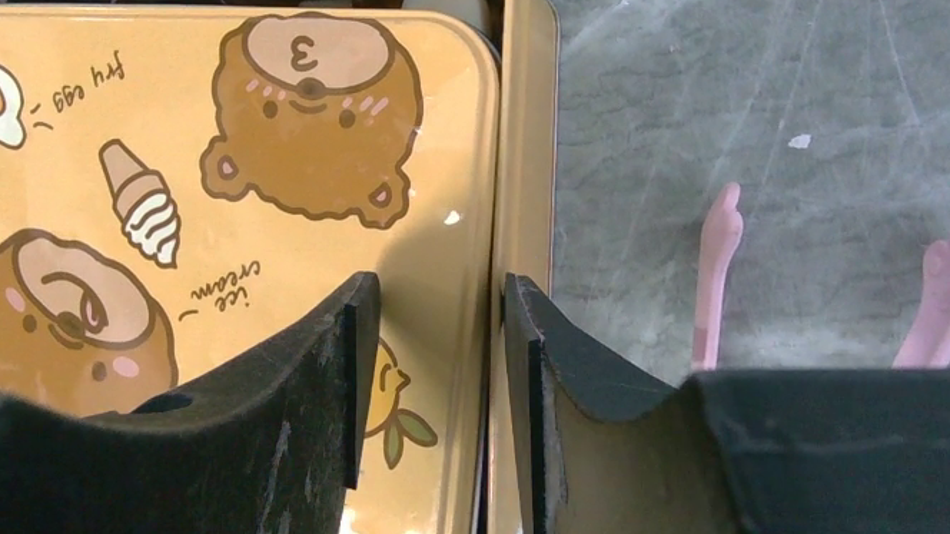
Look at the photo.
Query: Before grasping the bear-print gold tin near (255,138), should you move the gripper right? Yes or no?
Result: no
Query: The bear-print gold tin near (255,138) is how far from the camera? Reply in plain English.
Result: The camera's distance to the bear-print gold tin near (255,138) comes out to 158 mm.
